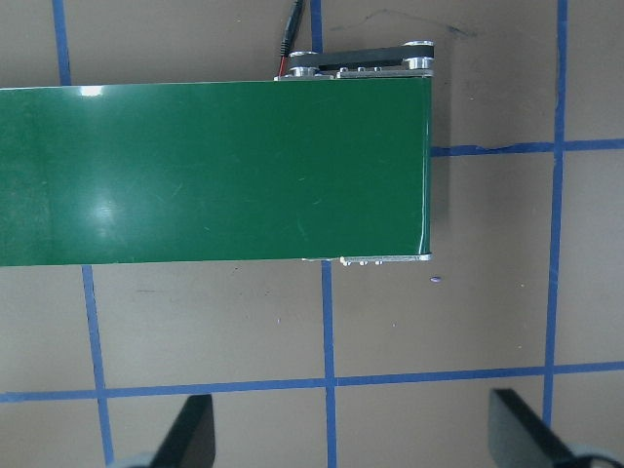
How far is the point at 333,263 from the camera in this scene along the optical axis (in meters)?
0.464

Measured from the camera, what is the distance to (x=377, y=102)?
37.3cm

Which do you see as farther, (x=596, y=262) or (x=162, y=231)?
(x=596, y=262)

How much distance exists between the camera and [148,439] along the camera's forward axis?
1.608 ft

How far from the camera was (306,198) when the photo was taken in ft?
1.257

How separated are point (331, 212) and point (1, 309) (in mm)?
360

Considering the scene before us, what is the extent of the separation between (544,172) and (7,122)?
0.492 metres

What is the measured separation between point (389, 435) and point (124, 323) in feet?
1.017

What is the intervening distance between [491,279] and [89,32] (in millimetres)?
465

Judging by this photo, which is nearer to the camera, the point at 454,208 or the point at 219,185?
the point at 219,185

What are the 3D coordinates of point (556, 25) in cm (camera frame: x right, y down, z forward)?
(23.2, -20.0, 43.4)

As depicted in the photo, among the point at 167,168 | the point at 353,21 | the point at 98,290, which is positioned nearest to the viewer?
the point at 167,168

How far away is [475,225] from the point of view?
0.462 m

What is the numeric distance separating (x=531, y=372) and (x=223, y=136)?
1.328 feet

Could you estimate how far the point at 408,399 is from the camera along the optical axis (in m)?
0.490

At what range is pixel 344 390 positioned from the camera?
0.487 m

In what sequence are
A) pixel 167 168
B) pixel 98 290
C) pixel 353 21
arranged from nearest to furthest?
pixel 167 168, pixel 353 21, pixel 98 290

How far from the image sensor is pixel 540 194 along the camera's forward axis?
0.459 meters

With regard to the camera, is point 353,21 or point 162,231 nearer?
point 162,231

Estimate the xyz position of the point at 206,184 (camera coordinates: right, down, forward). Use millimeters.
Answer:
(-92, -41, 379)

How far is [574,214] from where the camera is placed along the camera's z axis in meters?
0.463

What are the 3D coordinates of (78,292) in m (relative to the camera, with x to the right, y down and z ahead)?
(-0.244, 0.060, 0.462)

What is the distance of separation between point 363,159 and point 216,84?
13.5cm
